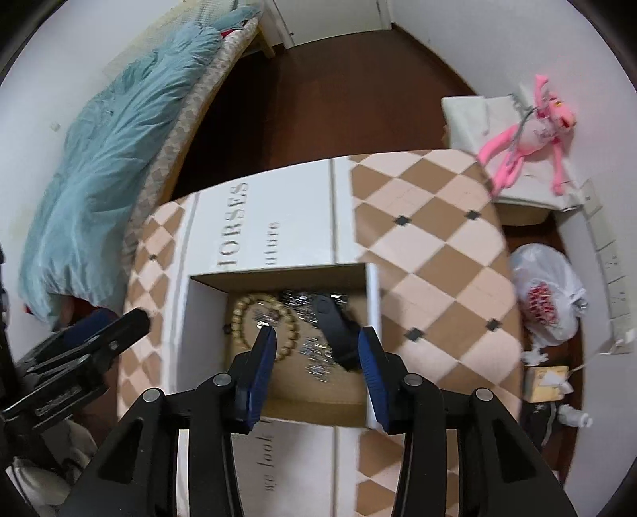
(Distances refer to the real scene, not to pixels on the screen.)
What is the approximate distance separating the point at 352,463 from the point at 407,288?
0.186 m

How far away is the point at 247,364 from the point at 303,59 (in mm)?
1970

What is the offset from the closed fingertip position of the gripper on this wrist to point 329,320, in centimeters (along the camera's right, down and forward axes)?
(0.9, 0.2, 5.6)

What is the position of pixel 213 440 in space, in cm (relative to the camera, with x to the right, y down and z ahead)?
(-2.9, 4.7, 5.2)

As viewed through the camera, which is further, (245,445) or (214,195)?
(214,195)

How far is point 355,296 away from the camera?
0.236 meters

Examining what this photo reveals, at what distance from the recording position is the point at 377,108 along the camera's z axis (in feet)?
3.006

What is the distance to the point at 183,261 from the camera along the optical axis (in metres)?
0.322

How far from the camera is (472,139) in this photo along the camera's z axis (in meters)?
0.518

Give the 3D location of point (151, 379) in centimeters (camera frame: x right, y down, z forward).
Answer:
(-24.4, 16.1, 27.7)

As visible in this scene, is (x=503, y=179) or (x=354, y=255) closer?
(x=354, y=255)

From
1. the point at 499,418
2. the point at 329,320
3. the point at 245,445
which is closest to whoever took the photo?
the point at 499,418

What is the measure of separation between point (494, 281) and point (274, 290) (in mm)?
230

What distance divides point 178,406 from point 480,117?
2.924 ft

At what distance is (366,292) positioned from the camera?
23.5 cm

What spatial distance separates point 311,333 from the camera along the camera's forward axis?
23.9 centimetres

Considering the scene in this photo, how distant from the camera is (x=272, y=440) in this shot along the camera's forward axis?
213mm

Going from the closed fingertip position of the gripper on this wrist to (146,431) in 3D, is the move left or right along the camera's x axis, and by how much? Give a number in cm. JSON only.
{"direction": "left", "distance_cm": 5.2}

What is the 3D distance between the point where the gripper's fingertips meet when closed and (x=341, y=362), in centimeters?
6.8

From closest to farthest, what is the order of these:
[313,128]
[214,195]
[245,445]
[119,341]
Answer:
[119,341] < [245,445] < [214,195] < [313,128]

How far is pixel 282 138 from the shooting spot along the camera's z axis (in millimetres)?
998

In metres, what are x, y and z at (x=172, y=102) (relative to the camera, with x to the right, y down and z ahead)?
(-0.412, -0.480, 0.485)

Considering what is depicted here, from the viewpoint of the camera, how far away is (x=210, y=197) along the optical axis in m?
0.348

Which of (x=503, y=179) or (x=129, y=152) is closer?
(x=129, y=152)

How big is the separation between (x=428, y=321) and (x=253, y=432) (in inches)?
8.57

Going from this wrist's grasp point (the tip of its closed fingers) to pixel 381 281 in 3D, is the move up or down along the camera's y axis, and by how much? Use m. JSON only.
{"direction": "up", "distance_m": 0.026}

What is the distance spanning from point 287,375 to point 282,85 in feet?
5.201
